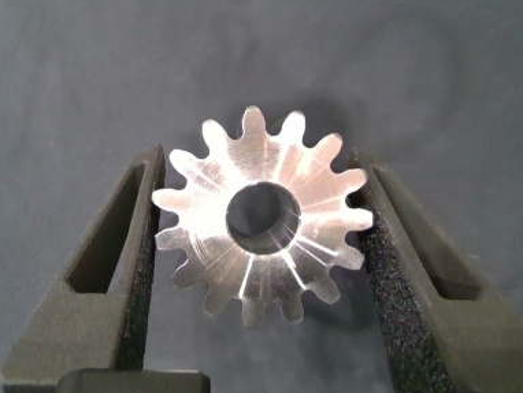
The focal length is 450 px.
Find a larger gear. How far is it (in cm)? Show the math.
Location: (259, 267)
Edges: (252, 107), (271, 300)
Size in pixels = √((271 − 252)² + (300 − 107)²) = 194 px
True size ≈ 4.2 cm
Distance from the camera = focal length × true size ÷ size in pixels = 450 × 4.2 ÷ 194 = 9.7 cm
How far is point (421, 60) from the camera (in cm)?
15.7
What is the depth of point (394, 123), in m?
0.16
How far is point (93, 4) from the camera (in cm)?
16.2
